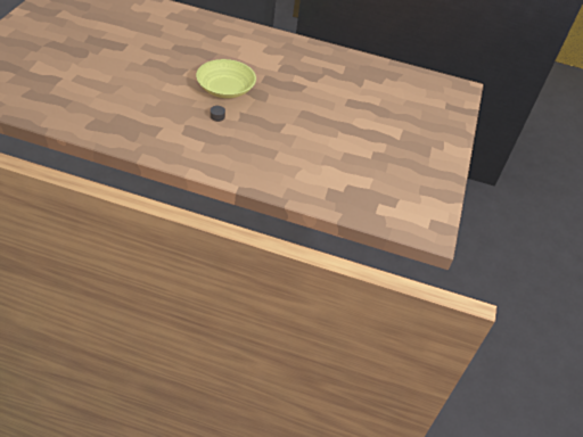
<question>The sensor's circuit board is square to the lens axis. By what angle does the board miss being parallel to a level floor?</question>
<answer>~43°.</answer>
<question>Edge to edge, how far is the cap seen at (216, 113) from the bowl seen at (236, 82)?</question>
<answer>~21 millimeters.</answer>
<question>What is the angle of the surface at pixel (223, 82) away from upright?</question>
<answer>~88°.</answer>
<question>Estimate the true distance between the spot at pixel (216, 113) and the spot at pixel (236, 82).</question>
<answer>~117 millimeters.</answer>
